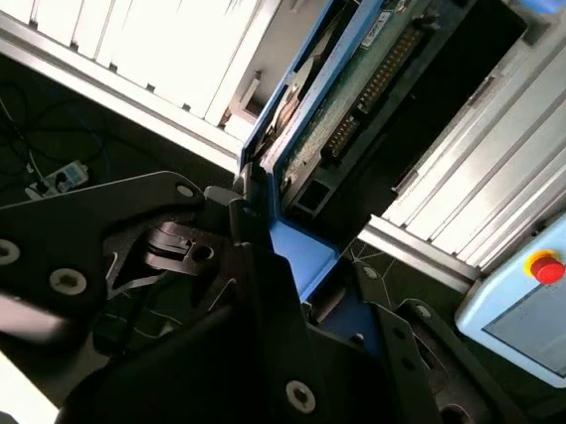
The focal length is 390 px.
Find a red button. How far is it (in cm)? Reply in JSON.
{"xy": [547, 270], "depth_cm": 42.1}
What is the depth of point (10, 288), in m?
0.06
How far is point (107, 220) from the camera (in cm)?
8.7
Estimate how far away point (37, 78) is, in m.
1.18
